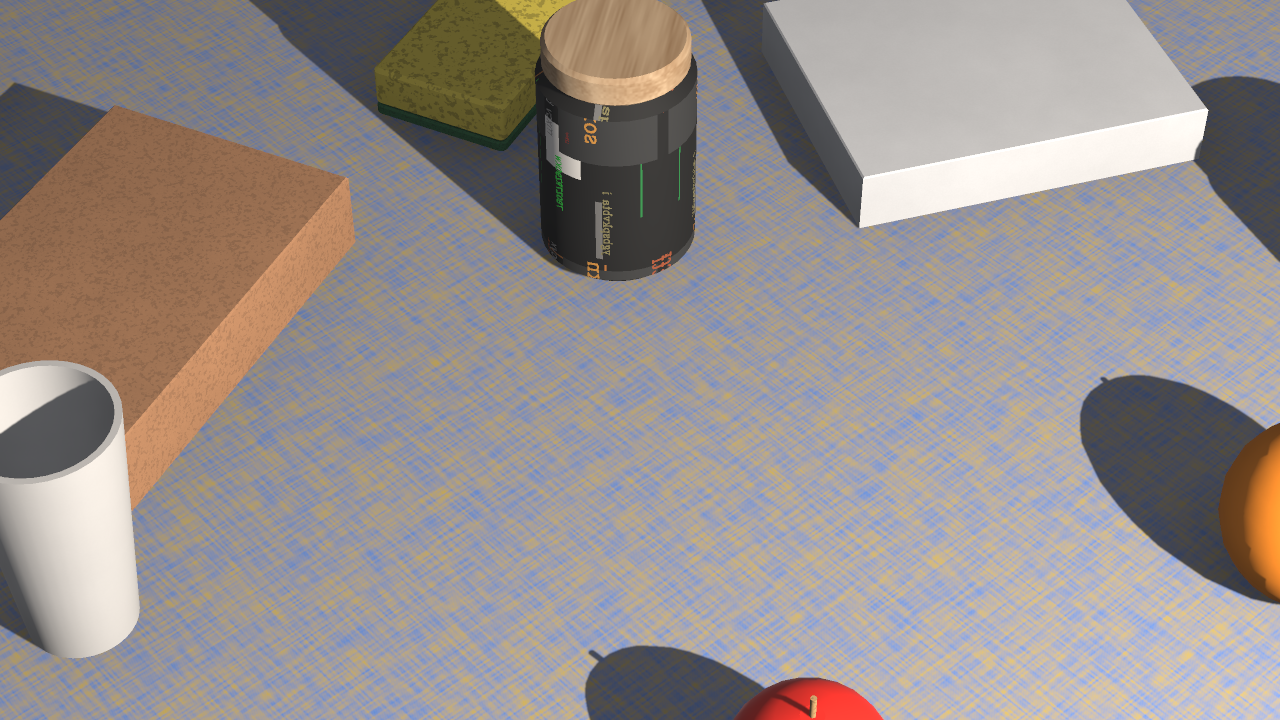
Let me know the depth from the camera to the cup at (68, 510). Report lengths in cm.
92.5 centimetres

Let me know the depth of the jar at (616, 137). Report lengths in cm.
108.6 centimetres

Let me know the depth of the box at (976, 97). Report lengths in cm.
120.1 centimetres

